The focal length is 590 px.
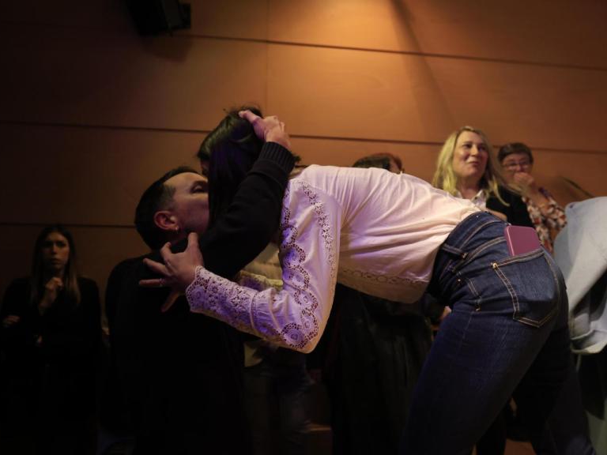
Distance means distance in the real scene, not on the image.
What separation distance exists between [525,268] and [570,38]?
10.1 ft

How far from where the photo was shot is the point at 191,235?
1.17 metres

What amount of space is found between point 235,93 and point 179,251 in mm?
2169

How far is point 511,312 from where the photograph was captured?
1.10m

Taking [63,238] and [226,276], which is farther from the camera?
[63,238]

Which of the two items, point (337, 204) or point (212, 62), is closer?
point (337, 204)

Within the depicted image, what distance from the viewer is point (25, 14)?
3108 mm

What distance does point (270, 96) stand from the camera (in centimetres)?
324

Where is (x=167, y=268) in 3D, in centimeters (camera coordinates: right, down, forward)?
(-26, 8, 112)

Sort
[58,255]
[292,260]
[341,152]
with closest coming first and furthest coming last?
[292,260]
[58,255]
[341,152]

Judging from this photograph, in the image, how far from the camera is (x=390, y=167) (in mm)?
2375

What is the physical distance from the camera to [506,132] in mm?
3467

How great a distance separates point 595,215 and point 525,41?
7.92ft

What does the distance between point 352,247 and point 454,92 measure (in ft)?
8.15

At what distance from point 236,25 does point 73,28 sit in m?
0.87

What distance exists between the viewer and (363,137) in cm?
330

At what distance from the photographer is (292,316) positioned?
3.52 feet

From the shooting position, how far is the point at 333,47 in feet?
11.1

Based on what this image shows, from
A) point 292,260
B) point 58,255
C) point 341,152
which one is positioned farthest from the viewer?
point 341,152

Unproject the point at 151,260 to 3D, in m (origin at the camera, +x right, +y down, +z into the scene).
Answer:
(-0.31, 0.07, 1.18)

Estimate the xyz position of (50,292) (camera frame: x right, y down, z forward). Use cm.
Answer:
(-117, 30, 271)

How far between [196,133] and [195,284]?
2192 millimetres

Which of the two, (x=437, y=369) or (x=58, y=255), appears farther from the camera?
(x=58, y=255)
